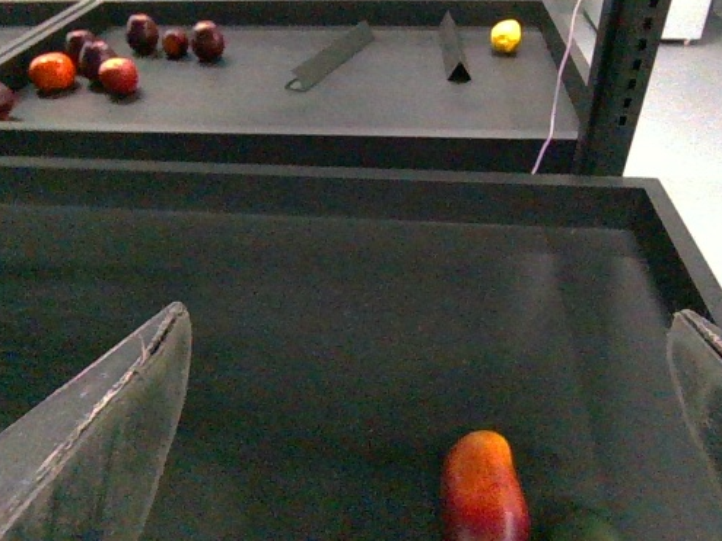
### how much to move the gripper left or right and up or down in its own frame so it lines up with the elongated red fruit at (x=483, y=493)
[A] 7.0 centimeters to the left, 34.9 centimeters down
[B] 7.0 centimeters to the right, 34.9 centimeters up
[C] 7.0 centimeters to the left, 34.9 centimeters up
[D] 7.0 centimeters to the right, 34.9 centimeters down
D

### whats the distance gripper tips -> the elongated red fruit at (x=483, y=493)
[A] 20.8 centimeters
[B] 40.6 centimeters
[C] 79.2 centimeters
B

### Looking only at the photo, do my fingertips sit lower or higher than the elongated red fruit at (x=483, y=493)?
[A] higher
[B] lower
A

